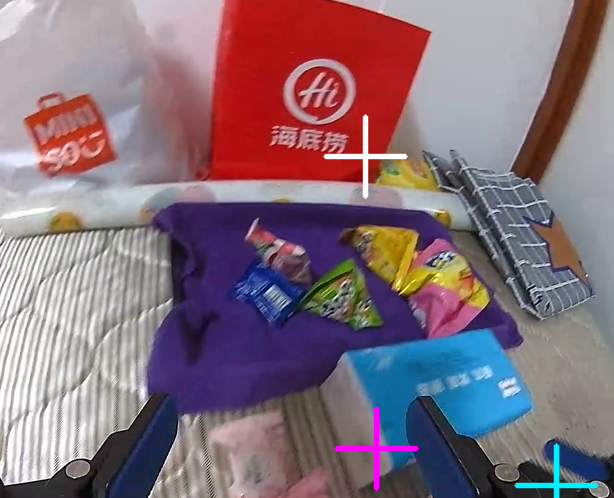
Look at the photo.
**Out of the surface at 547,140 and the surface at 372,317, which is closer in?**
the surface at 372,317

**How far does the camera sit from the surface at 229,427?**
approximately 204 millimeters

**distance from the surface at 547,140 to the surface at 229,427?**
approximately 835 millimeters

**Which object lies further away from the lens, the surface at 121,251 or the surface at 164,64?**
the surface at 164,64

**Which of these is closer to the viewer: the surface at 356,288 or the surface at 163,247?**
the surface at 356,288

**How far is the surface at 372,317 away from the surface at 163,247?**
approximately 225 millimeters

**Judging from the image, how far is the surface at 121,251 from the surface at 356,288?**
approximately 242 millimeters

